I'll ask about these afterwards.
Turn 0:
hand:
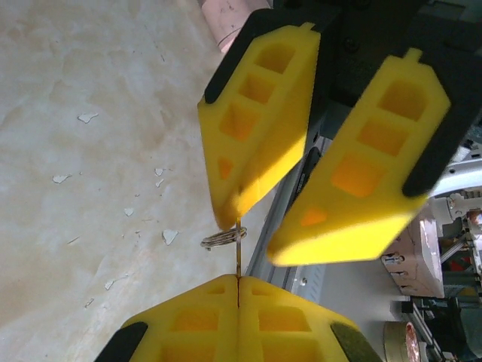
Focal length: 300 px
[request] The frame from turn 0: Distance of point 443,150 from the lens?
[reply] Looks like 0.068 metres.
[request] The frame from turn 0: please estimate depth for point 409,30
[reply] 0.081 metres, roughly.
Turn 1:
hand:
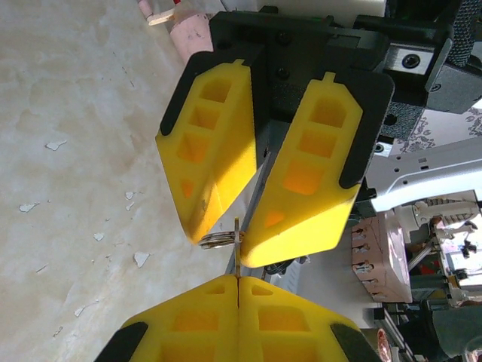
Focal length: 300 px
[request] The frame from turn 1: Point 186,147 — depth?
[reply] It's roughly 0.108 metres from the lens.
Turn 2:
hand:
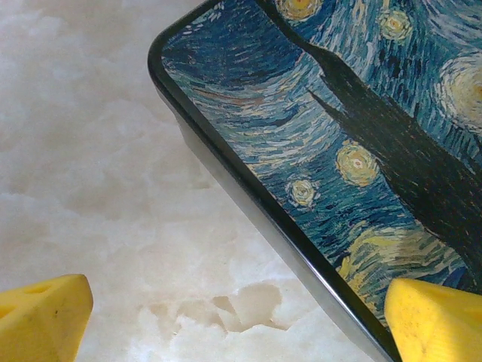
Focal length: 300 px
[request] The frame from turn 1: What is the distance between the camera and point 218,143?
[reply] Depth: 0.102 metres.
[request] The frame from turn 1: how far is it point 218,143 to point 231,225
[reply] It's about 0.282 metres.
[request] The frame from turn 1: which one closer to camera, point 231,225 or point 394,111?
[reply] I'd say point 394,111.
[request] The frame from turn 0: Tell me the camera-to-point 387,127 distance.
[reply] I'd estimate 0.074 metres.
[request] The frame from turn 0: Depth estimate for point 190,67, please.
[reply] Roughly 0.326 metres from the viewpoint.
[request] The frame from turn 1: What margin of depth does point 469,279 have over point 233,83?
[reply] Estimated 2.980 metres.
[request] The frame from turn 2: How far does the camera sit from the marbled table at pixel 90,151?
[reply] Its depth is about 0.181 metres.
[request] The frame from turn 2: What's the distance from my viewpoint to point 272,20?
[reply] Roughly 0.110 metres.
